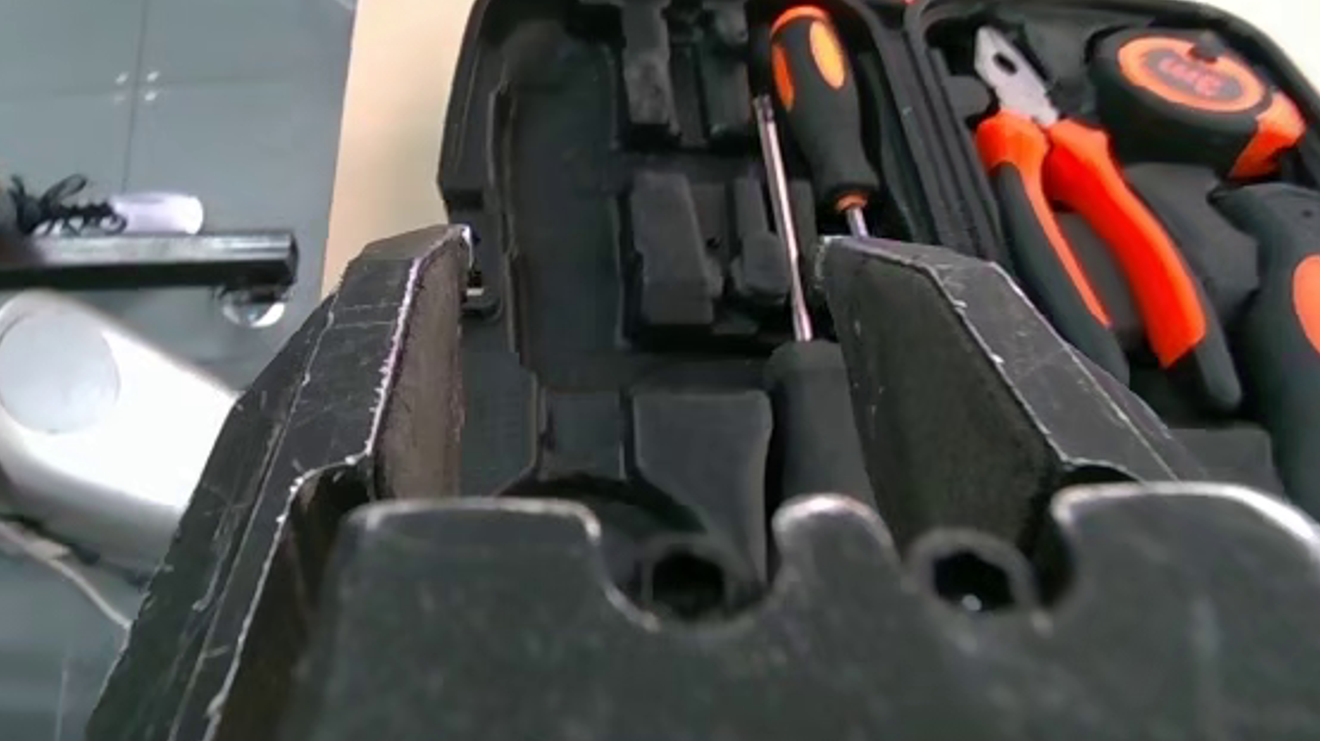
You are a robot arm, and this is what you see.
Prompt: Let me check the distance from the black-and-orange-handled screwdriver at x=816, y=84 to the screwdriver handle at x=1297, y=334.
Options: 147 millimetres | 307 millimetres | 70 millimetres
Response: 147 millimetres

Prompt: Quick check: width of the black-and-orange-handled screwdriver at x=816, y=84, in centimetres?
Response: 2.2 centimetres

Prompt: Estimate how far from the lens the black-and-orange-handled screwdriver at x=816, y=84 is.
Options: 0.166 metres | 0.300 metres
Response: 0.300 metres

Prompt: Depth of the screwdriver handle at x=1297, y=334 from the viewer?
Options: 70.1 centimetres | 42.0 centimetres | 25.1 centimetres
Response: 25.1 centimetres

